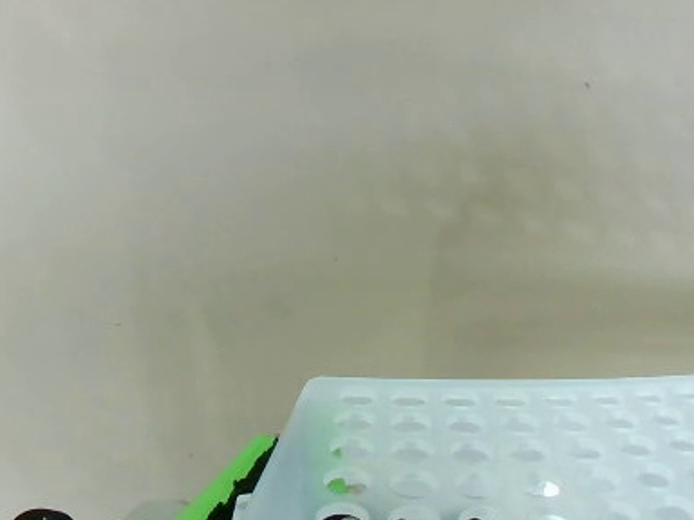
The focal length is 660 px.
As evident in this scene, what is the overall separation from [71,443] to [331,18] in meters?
0.175

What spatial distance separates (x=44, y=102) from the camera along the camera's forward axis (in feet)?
0.605

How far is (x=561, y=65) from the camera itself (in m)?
0.156

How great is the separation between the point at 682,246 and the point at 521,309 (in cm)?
4.9

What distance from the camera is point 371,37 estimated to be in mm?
162

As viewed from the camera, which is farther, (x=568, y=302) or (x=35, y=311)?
(x=35, y=311)

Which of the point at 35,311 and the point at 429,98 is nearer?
the point at 429,98

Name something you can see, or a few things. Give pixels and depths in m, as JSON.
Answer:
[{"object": "lattice wall", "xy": [591, 448], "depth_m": 0.115}]

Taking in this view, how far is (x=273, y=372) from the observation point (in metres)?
0.196

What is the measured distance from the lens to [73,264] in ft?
0.654

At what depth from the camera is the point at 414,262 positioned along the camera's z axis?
178 mm

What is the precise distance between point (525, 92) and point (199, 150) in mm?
90

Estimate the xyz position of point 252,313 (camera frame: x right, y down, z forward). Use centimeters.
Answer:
(-2.8, 1.6, 19.2)

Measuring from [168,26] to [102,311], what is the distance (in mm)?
94

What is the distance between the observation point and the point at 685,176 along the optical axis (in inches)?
6.20

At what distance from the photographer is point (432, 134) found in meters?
0.167

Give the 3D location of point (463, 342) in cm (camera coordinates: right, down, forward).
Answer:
(3.3, 2.3, 18.2)
